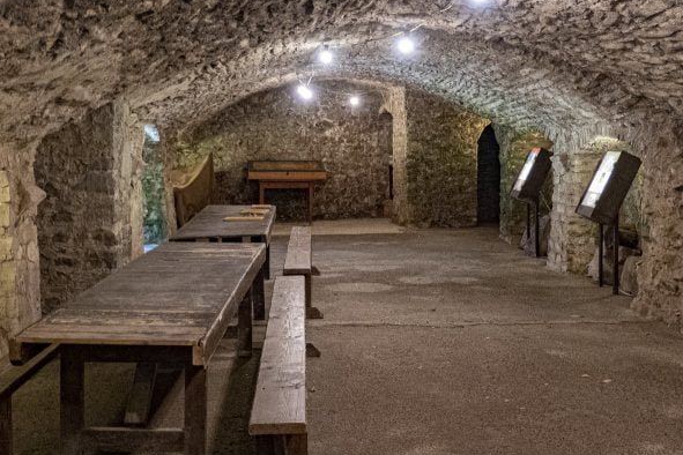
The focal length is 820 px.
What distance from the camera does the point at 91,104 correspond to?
239 inches

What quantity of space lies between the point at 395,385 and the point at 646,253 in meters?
3.40

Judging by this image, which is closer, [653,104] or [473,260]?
[653,104]

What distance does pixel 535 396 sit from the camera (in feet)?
16.3

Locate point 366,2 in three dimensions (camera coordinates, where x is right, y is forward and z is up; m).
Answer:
(0.17, 5.44, 1.49)

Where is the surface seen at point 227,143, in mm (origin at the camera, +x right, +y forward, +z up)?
(-2139, 15676, 1583)

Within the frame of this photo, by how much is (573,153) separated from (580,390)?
4.96 meters

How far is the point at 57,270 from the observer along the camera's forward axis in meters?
7.13

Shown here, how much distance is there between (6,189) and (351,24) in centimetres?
277

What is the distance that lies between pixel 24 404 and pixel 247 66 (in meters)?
4.39

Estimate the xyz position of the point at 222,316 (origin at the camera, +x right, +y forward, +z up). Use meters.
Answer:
(-0.55, 3.87, -0.42)

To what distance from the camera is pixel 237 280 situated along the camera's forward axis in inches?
182

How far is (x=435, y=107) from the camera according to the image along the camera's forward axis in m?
14.4

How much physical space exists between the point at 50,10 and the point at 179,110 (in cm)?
761

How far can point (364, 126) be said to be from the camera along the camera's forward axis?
16099 millimetres

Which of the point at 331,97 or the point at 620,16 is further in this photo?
the point at 331,97

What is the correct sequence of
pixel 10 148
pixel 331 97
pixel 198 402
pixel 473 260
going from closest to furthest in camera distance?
pixel 198 402
pixel 10 148
pixel 473 260
pixel 331 97

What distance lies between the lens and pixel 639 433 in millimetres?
4335

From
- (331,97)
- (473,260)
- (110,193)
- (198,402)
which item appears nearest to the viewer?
(198,402)

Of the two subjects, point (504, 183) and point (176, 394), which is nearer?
point (176, 394)

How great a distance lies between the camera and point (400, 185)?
1493 centimetres

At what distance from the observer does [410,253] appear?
1130 cm

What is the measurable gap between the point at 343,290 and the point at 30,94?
174 inches
